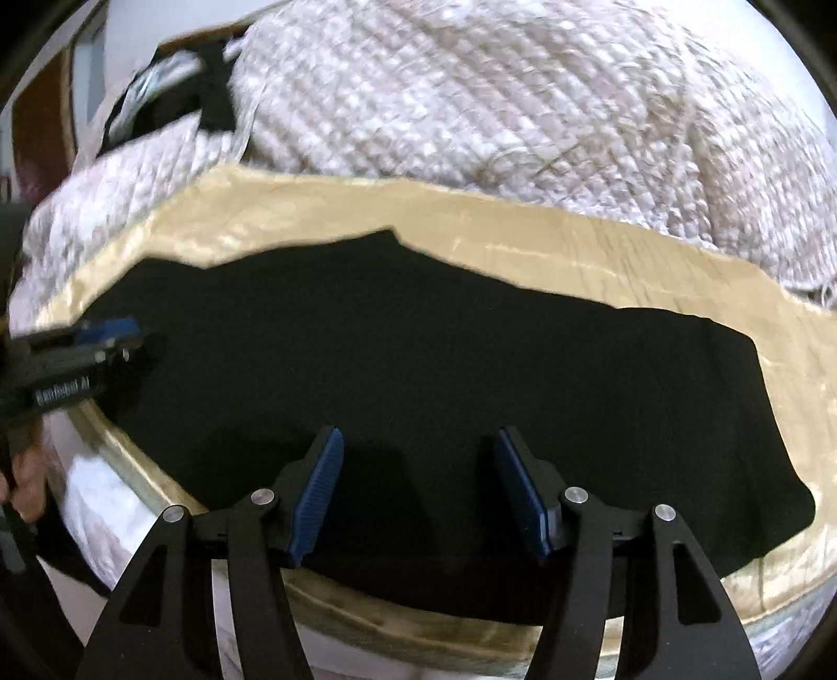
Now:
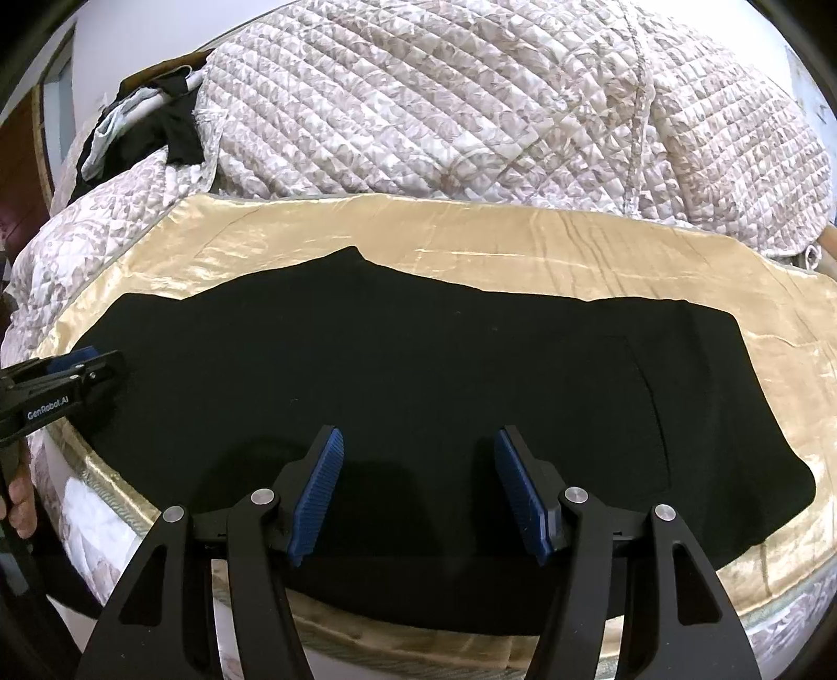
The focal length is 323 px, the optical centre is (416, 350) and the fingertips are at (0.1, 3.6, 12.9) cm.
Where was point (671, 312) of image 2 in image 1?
[695, 328]
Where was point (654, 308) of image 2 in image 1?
[678, 323]
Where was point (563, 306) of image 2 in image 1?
[592, 310]
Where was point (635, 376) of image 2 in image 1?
[653, 386]
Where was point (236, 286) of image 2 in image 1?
[262, 259]
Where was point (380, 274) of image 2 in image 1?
[411, 260]
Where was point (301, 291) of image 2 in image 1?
[328, 270]
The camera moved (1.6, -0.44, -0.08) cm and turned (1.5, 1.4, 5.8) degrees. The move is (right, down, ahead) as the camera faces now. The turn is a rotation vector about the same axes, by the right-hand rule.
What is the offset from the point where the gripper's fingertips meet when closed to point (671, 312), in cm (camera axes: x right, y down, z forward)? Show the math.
Match in image 1: (695, 328)
Lens distortion: too large to triangulate
Depth by eye ≈ 16.5 cm
Right of the camera ≈ 17.2 cm
Down from the camera ≈ -2.6 cm
From the fingertips = (right, down, depth) - fingertips = (17.2, -2.6, 16.5) - (0.1, 3.6, 12.9) = (17.1, -6.2, 3.6) cm
Between the fingers? no
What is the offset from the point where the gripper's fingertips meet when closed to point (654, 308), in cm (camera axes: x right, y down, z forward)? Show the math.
Match in image 1: (678, 323)
Lens distortion: too large to triangulate
Depth by eye ≈ 17.3 cm
Right of the camera ≈ 16.1 cm
Down from the camera ≈ -2.8 cm
From the fingertips = (right, down, depth) - fingertips = (16.1, -2.8, 17.3) - (0.1, 3.6, 12.9) = (16.0, -6.4, 4.4) cm
Between the fingers? no
